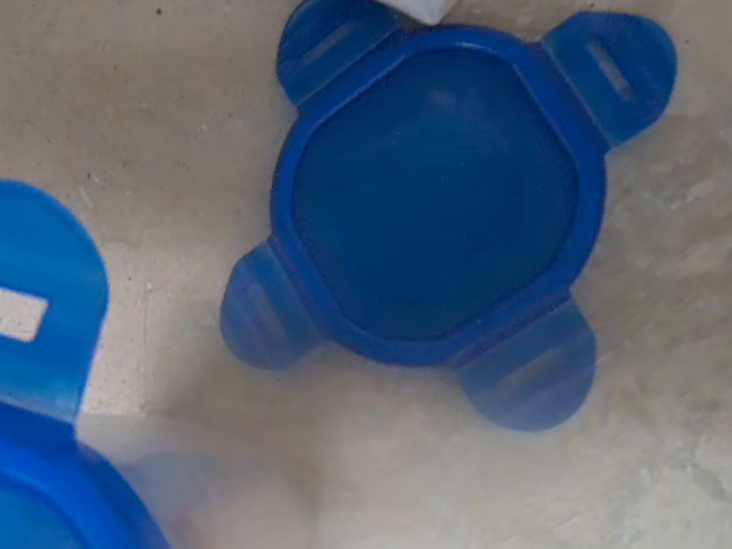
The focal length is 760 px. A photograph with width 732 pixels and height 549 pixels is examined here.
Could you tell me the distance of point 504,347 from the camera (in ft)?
0.723

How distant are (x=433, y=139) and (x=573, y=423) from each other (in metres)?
0.081

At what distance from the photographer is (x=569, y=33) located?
23.2cm

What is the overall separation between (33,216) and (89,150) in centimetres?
15.9

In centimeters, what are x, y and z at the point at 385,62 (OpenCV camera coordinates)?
(0.2, -5.2, 23.4)

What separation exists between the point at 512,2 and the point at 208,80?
0.086 meters

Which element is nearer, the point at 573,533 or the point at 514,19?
the point at 573,533

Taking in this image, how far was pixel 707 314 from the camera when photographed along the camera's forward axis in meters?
0.225

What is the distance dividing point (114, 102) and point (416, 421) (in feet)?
0.440

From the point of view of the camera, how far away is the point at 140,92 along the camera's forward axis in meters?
0.248

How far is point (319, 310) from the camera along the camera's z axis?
0.227 m

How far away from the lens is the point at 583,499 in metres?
0.219

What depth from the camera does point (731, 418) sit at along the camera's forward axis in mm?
220

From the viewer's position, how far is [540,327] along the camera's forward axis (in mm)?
220

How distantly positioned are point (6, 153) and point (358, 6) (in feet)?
0.394

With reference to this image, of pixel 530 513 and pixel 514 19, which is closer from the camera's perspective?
pixel 530 513

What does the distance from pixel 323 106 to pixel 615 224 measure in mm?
83

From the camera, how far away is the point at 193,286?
9.35 inches

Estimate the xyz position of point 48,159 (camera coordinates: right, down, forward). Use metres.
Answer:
(-0.106, -0.037, 0.248)

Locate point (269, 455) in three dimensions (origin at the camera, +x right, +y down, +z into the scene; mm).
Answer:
(-29, 51, 227)
